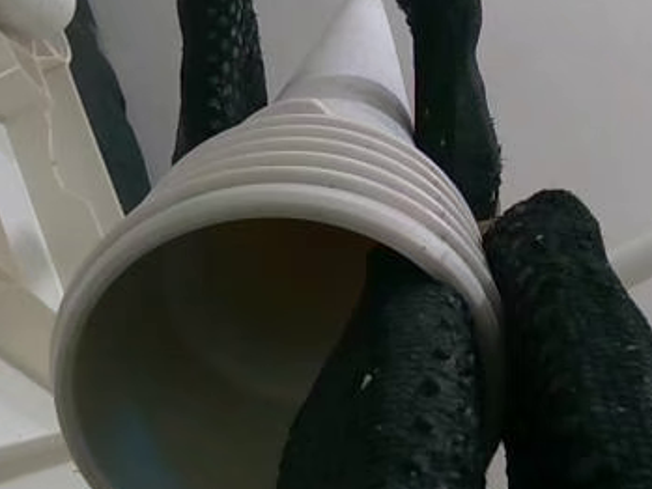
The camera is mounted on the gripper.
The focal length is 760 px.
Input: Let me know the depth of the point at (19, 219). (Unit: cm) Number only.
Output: 44.9
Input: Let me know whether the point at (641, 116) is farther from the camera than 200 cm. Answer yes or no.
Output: No
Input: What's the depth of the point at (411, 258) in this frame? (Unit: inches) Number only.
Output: 2.8
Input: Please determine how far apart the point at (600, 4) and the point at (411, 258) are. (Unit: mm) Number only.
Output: 761
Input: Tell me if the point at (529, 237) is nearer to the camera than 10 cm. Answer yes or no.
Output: Yes
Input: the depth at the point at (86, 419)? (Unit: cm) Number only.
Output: 8.7
